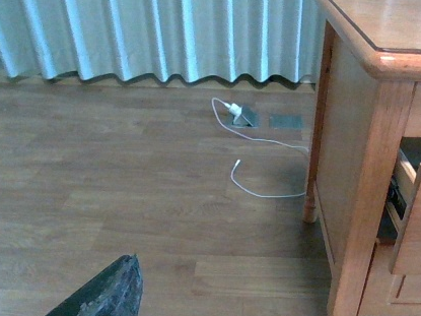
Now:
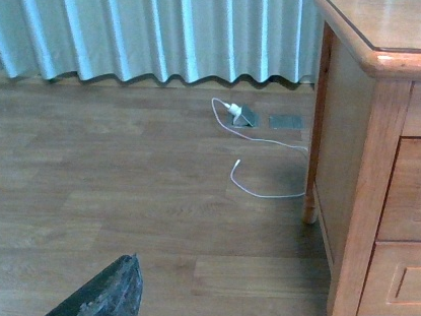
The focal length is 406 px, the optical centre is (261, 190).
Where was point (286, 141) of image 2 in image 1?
[286, 141]
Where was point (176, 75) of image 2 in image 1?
[176, 75]
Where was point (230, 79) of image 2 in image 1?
[231, 79]
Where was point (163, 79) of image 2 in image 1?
[164, 79]
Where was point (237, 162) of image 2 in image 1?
[238, 161]
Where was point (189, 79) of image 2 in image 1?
[189, 79]
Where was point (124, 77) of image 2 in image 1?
[124, 77]
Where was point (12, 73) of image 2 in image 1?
[13, 73]
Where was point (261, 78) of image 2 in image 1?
[261, 78]
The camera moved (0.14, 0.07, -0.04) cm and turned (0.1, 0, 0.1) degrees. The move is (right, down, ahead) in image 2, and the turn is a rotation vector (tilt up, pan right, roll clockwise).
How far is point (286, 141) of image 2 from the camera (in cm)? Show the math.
Match in image 1: (286, 141)
Lens distortion: small
Without the rotation = (286, 141) rotated by (-0.1, 0, -0.1) degrees = (286, 142)
Parallax in y = 142 - 141 = 1 px, too small to triangulate
Depth ≈ 132.5 cm
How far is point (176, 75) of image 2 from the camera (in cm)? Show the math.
Match in image 1: (176, 75)
Lens distortion: small
Without the rotation = (176, 75) rotated by (-0.1, 0, -0.1) degrees = (176, 76)
Parallax in y = 76 - 75 = 1 px, too small to triangulate
Depth ≈ 172.7 cm
